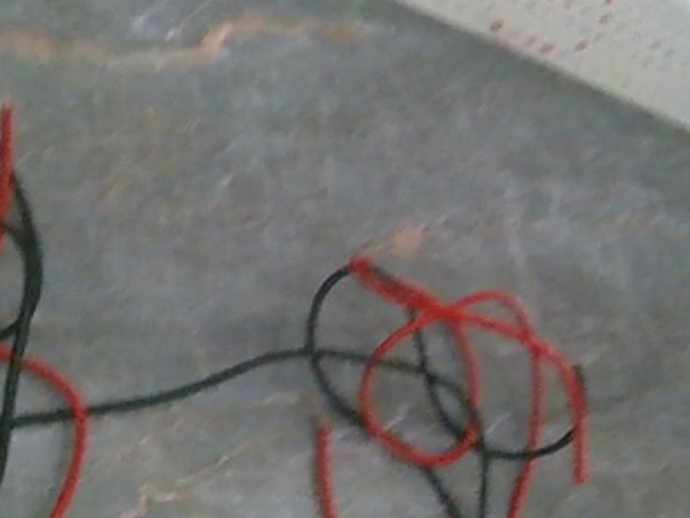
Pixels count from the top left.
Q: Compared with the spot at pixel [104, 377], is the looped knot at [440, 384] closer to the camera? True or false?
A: False
